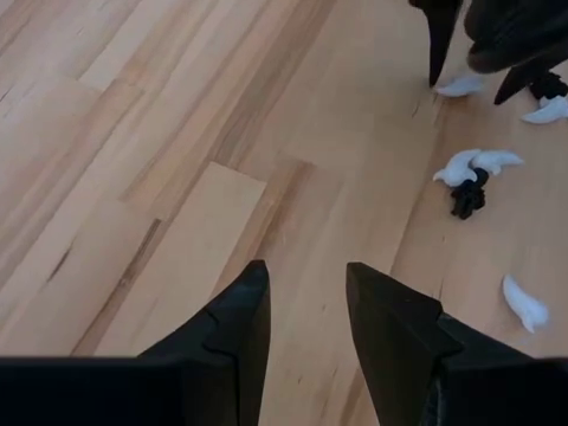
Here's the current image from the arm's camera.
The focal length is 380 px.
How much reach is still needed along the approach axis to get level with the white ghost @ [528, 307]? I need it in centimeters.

Roughly 9.4 centimeters ahead of the tips.

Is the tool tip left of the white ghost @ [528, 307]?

Yes

